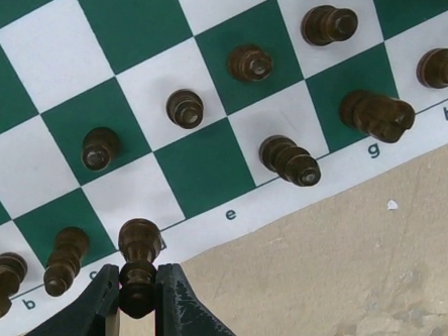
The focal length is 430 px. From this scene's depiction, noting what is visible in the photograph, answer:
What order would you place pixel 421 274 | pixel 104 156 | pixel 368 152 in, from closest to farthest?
pixel 104 156 → pixel 368 152 → pixel 421 274

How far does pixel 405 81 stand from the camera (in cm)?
20.8

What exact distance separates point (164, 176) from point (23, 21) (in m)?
0.088

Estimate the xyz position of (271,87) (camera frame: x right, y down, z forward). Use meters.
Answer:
(0.020, -0.035, 0.198)

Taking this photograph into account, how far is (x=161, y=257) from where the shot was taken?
8.31 inches

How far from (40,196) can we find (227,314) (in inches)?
4.51

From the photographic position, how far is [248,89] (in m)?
0.196

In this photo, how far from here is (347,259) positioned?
9.11 inches

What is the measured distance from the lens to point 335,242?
227mm

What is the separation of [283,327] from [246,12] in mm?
161

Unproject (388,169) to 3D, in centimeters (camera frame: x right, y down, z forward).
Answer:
(7.8, 0.1, 21.8)

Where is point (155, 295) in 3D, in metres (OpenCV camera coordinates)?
(-0.021, 0.040, 0.132)

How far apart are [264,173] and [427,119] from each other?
0.078m

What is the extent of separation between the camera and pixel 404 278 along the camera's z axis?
0.241 metres

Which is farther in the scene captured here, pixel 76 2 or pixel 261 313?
pixel 261 313

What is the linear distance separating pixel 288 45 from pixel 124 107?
0.245ft

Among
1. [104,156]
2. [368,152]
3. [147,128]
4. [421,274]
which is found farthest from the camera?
[421,274]

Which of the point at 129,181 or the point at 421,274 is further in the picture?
the point at 421,274

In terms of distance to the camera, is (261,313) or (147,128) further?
(261,313)

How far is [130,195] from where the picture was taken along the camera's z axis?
0.200 meters

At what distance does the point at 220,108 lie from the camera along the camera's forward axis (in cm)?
19.6

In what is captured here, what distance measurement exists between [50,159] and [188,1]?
0.294ft

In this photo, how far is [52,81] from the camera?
180mm
